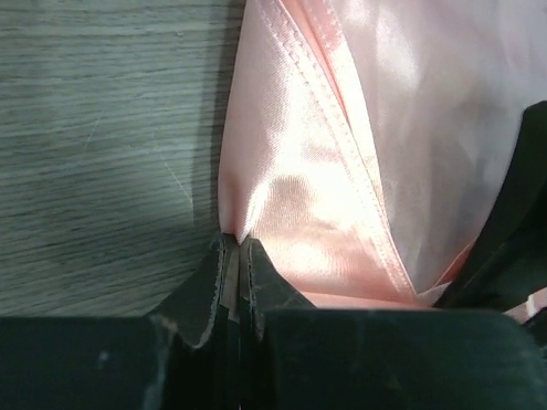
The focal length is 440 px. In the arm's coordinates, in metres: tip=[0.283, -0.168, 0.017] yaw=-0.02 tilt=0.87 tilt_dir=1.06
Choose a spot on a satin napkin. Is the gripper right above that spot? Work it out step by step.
Satin napkin: pixel (399, 48)
Spot straight below the gripper: (231, 244)
Error right in the picture ≈ 0.072 m
Error up in the picture ≈ 0.072 m
Picture right, in the arm's axes = (cos(yaw), sin(yaw)) = (cos(-0.02), sin(-0.02)) = (1.000, -0.020)
Picture up, in the arm's axes = (-sin(yaw), cos(yaw)) = (0.020, 1.000)
Move = error right × picture right + error up × picture up = 0.072 × (1.000, -0.020) + 0.072 × (0.020, 1.000) = (0.073, 0.071) m
Goal = tip + move = (0.283, -0.168) + (0.073, 0.071) = (0.356, -0.097) m
Length of the move = √(0.073² + 0.071²) = 0.102 m
Lined up (within 0.02 m)? 0.102 ≥ 0.02, so no
